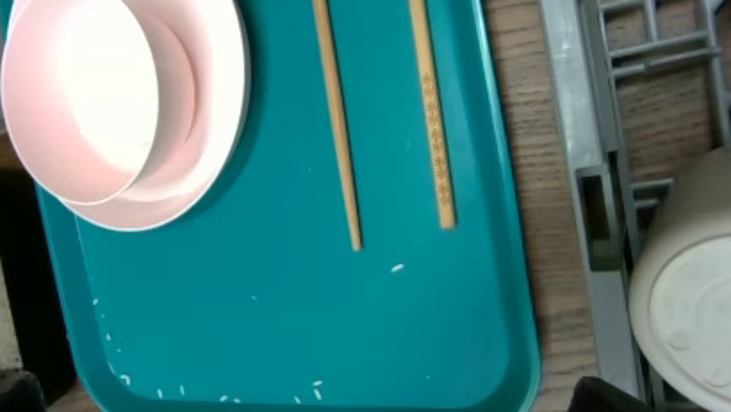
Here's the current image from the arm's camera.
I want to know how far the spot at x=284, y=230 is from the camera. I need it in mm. 317
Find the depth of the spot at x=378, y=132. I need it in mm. 288
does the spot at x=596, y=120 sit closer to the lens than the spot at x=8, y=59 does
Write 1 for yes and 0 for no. 1
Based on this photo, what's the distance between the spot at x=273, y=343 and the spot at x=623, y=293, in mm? 214
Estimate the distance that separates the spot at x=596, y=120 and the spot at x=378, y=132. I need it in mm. 137
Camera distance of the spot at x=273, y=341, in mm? 332
